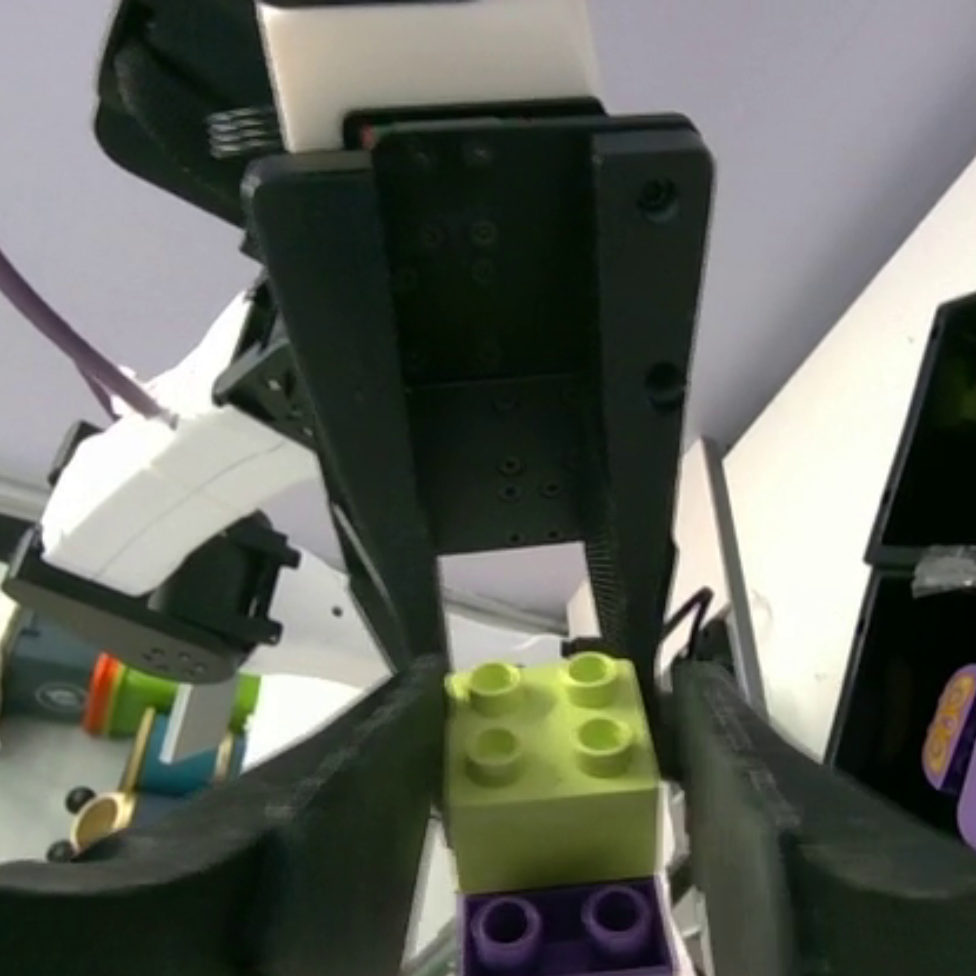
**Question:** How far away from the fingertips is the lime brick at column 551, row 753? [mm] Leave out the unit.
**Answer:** 13

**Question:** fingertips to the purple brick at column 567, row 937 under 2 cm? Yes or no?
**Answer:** No

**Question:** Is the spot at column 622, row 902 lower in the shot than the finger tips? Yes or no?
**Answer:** Yes

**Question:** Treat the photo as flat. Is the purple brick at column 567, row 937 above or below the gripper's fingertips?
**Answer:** Below

